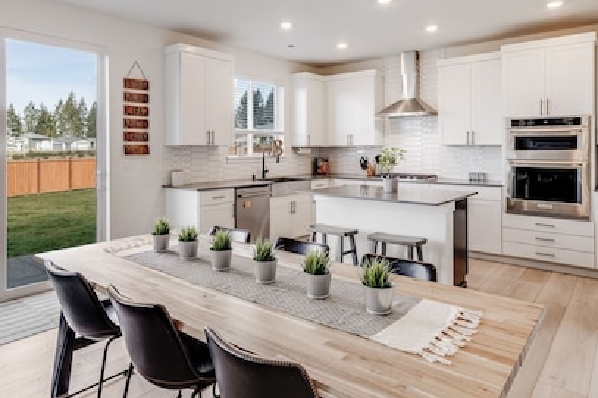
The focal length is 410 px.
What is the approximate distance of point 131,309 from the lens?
1500 mm

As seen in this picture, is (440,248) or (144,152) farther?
(144,152)

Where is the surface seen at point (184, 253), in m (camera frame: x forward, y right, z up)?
(2.27, -0.63, -0.29)

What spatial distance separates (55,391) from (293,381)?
6.06 feet

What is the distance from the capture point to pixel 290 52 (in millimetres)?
5882

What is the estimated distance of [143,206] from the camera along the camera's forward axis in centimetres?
454

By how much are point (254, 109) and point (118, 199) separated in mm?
2550

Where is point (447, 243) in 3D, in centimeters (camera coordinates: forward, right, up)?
(364, 124, -35)

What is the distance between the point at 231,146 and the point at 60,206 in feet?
7.06

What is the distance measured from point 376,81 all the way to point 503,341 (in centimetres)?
539

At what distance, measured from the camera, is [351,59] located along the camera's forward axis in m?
6.54

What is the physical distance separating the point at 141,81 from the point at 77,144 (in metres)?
0.97

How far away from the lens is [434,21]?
448cm

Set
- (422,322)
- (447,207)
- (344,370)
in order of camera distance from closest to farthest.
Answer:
1. (344,370)
2. (422,322)
3. (447,207)

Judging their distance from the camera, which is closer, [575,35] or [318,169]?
[575,35]

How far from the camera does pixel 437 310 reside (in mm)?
1624

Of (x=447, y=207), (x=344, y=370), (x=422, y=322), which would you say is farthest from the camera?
(x=447, y=207)

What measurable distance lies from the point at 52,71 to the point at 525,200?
17.2 feet

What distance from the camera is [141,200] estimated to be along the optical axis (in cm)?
452

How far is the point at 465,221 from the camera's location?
13.2 feet

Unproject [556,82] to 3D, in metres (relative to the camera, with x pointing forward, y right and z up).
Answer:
(4.56, 2.79, 1.29)

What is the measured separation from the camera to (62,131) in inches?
156
